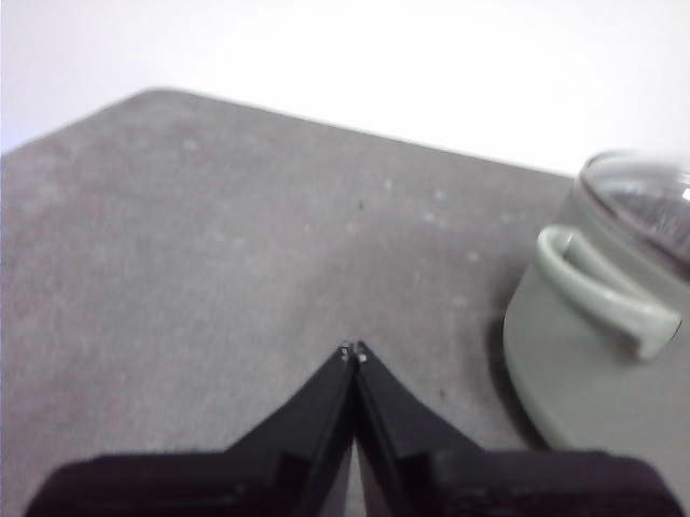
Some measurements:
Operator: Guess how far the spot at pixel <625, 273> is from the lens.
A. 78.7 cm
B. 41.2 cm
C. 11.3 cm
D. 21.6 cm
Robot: D
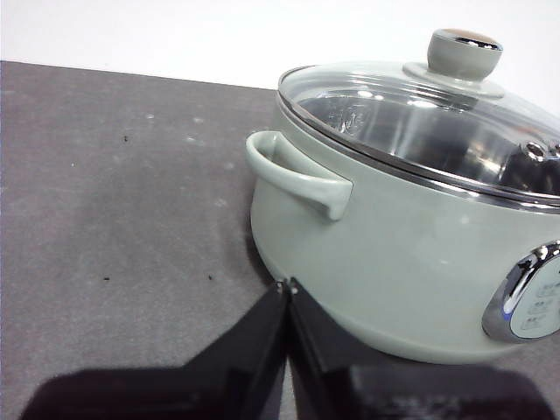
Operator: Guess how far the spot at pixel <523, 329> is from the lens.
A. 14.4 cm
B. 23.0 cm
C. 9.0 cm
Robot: B
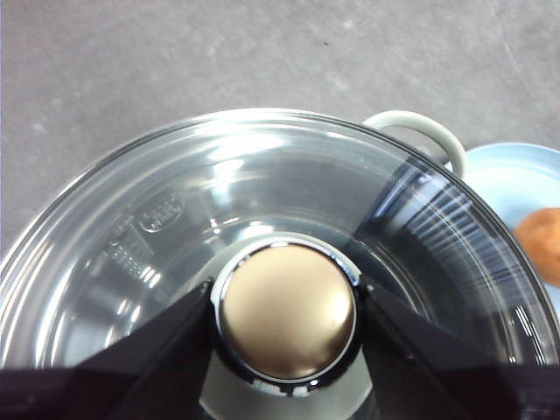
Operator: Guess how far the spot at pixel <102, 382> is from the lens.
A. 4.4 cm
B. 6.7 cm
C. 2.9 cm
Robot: B
